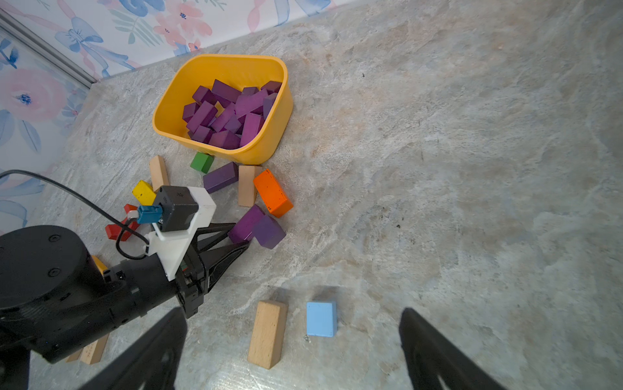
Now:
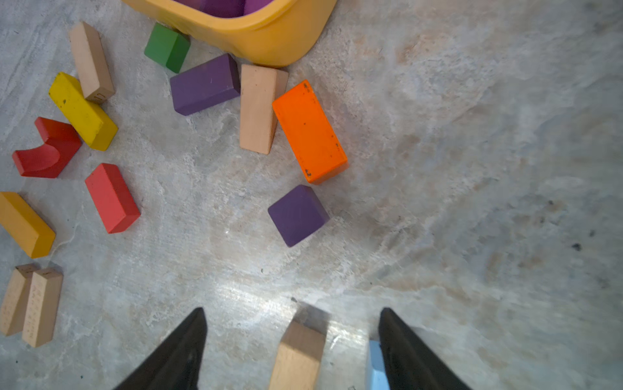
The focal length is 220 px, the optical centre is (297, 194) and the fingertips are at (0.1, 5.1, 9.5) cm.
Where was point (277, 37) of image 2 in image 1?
[254, 153]
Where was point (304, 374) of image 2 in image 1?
[272, 315]
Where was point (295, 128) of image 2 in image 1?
[263, 189]
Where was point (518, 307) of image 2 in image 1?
[381, 262]
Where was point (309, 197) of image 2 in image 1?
[274, 223]
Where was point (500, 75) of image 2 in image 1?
[353, 157]
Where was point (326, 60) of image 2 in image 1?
[279, 159]
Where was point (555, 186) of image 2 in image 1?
[383, 200]
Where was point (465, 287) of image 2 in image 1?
[355, 257]
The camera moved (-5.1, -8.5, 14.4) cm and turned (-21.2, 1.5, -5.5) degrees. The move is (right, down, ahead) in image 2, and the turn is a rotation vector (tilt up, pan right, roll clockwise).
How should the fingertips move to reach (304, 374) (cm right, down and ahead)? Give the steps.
Same point in image 1: (272, 315)
Lens distortion: small
Corrected for the turn = (272, 315) rotated by (21.2, -1.5, 5.5) degrees = (263, 221)
Disparity in y = 221 - 374 = -153 px
Pixels from centre = 221 - 194 = 27 px
Depth = (focal length * move down - pixels from centre * move ahead) / disparity = (220 * (-8.5) - 27 * 14.4) / (-153) = (-1870 - 388.8) / (-153) = -2258.8 / (-153) = 14.8 cm
Right of the camera ~ 0.5 cm
Down from the camera ~ 11.3 cm
Offset = (right, down, depth) - fingertips = (0.5, 11.3, 14.8) - (0.1, 5.1, 9.5) = (0.4, 6.2, 5.3) cm
Would closing now pinch that exact spot? no
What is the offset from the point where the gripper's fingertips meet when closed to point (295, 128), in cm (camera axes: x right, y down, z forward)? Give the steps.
Same point in image 1: (263, 189)
Lens distortion: small
Corrected for the turn = (263, 189) rotated by (21.2, -1.5, 5.5) degrees = (259, 99)
Disparity in x = 259 - 295 = -36 px
Pixels from centre = 259 - 297 = -38 px
Depth = (focal length * move right - pixels from centre * move ahead) / disparity = (220 * (-5.1) - (-38) * 14.4) / (-36) = (-1122 - (-547.2)) / (-36) = -574.8 / (-36) = 16.0 cm
Right of the camera ~ -0.2 cm
Down from the camera ~ -4.5 cm
Offset = (right, down, depth) - fingertips = (-0.2, -4.5, 16.0) - (0.1, 5.1, 9.5) = (-0.3, -9.6, 6.5) cm
Would closing now pinch that exact spot? no
